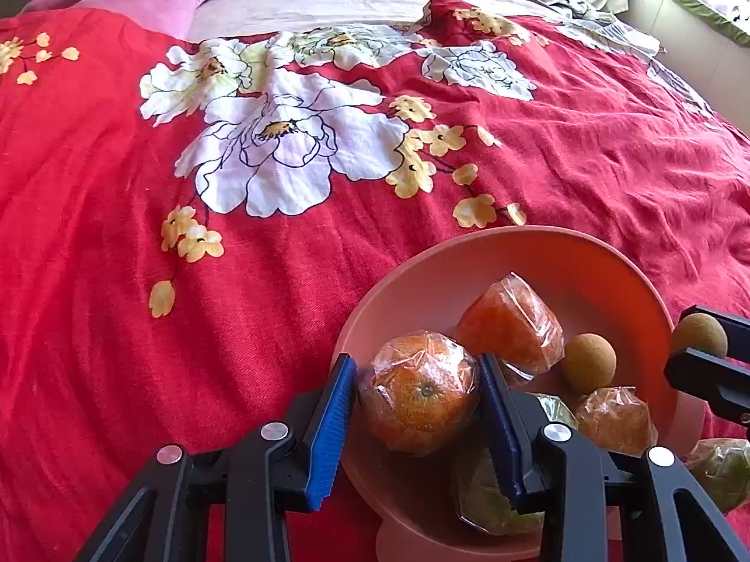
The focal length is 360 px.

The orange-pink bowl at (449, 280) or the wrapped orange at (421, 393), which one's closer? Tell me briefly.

Looks like the wrapped orange.

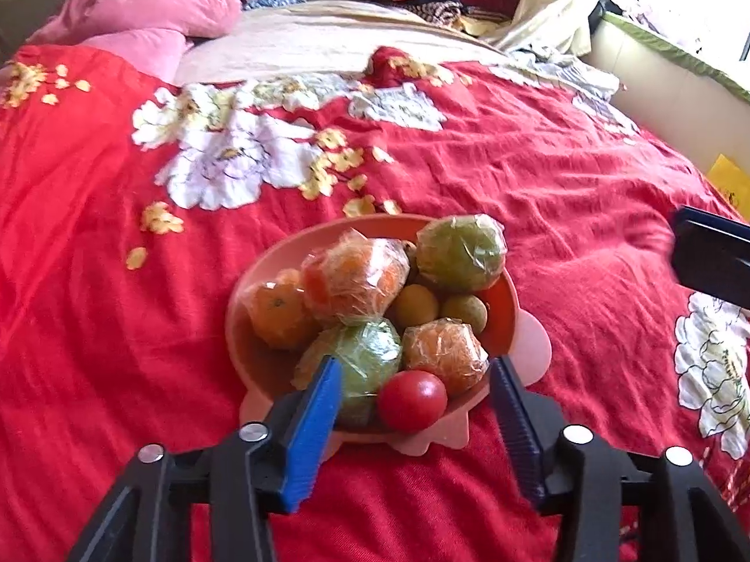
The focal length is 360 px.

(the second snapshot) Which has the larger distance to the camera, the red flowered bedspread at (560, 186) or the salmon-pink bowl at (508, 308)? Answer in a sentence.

The red flowered bedspread is the more distant one.

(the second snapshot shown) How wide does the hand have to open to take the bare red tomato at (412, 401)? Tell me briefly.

Looks like 3.0 cm.

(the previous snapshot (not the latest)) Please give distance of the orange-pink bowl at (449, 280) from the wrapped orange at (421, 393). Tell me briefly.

Looks like 5.9 cm.

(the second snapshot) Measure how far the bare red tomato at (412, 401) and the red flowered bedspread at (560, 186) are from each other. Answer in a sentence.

I get 24.6 cm.

